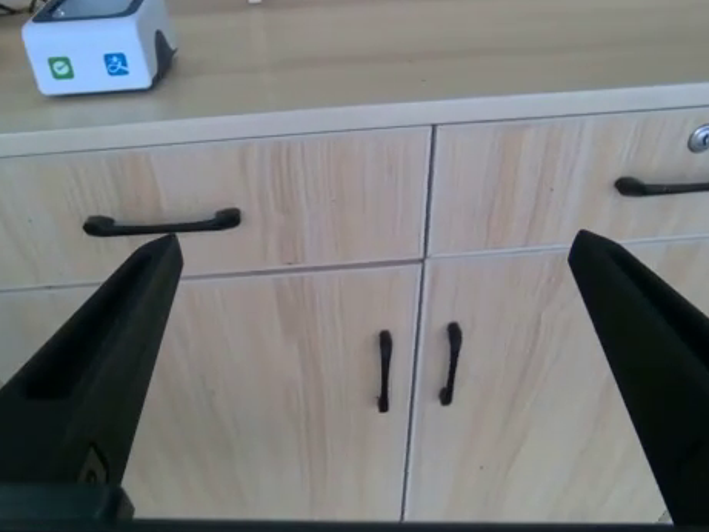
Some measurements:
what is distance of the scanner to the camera 39.4 cm.
